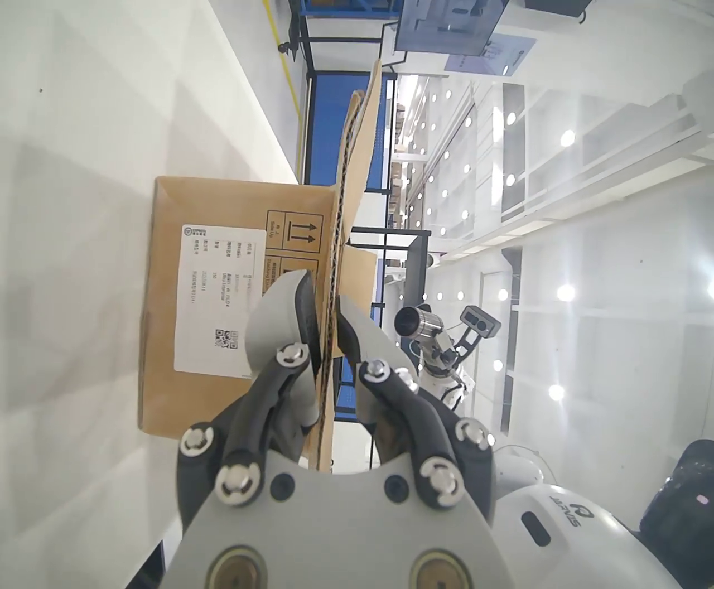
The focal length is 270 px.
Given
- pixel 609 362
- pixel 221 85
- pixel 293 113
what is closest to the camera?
pixel 221 85

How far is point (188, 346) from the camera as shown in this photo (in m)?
0.22

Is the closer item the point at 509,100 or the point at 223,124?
the point at 223,124

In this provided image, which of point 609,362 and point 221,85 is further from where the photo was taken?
point 609,362

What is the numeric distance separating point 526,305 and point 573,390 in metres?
1.67

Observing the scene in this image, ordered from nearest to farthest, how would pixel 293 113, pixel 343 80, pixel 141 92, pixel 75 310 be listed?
pixel 75 310 → pixel 141 92 → pixel 293 113 → pixel 343 80

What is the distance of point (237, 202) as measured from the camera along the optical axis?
0.705 feet

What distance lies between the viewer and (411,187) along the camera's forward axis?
19.729 feet

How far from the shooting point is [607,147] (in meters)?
3.39

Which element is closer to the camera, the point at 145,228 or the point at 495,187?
the point at 145,228

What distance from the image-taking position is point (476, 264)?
618.7 cm

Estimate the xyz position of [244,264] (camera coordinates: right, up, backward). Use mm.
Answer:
(-79, 28, -217)

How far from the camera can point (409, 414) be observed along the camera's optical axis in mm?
73

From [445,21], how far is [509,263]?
183.54 inches

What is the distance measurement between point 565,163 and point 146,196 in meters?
5.58

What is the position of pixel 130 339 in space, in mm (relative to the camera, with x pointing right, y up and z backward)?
(-171, -32, -210)

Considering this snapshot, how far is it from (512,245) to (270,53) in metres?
5.42

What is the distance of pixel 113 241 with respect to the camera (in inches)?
7.33

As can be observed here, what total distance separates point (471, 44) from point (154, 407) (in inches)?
130.22

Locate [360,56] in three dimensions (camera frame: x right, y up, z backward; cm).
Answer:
(21.8, 272.0, -286.1)

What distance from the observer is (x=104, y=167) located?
0.563 feet

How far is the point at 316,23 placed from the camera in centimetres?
254.8

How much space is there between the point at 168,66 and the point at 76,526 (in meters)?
0.36
